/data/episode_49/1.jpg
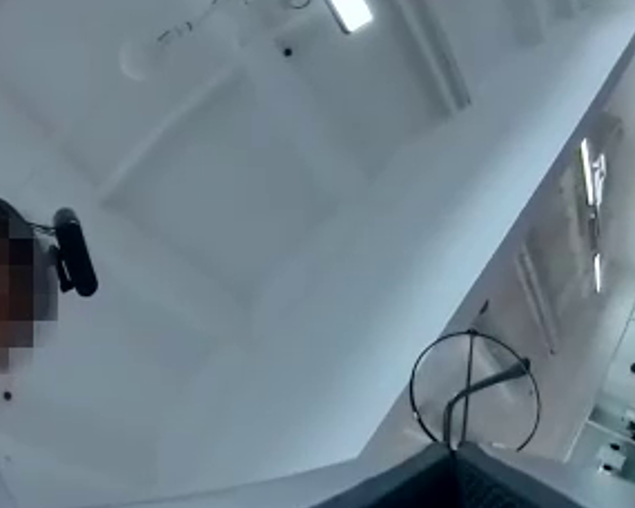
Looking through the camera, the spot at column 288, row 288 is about nine feet away.
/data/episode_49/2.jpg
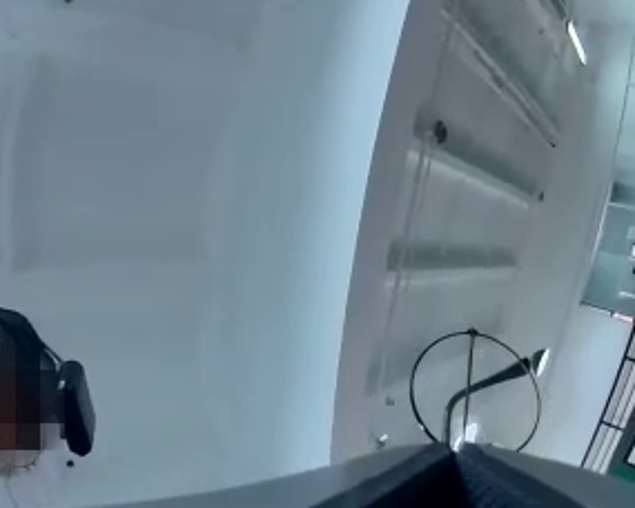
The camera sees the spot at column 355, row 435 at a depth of five feet.
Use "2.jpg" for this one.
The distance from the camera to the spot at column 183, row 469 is eight feet.
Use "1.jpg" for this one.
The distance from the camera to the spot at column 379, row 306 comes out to six feet.
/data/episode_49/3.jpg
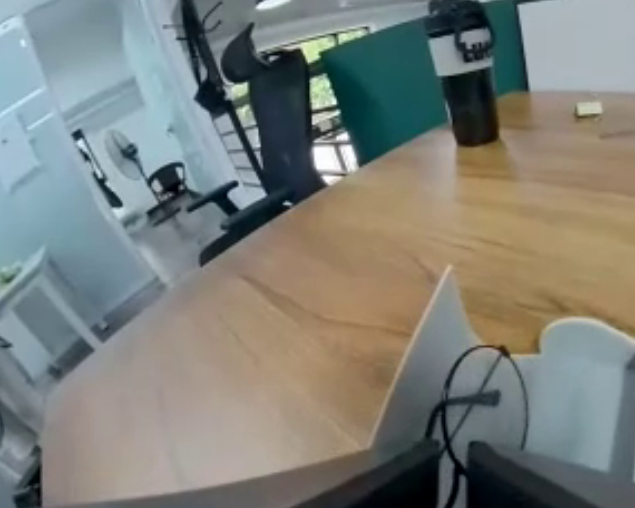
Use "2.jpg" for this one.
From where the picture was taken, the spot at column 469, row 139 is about twelve feet away.
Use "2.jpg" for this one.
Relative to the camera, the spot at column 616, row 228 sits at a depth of thirteen feet.
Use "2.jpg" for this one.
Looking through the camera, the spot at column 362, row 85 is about five feet away.
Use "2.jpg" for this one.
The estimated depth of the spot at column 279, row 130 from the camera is six feet.
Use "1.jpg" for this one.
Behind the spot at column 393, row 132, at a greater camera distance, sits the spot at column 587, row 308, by four feet.
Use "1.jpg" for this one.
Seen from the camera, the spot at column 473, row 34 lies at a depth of nine feet.
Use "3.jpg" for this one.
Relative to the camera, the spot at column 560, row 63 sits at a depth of two feet.
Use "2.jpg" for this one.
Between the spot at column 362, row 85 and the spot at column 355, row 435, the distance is six feet.
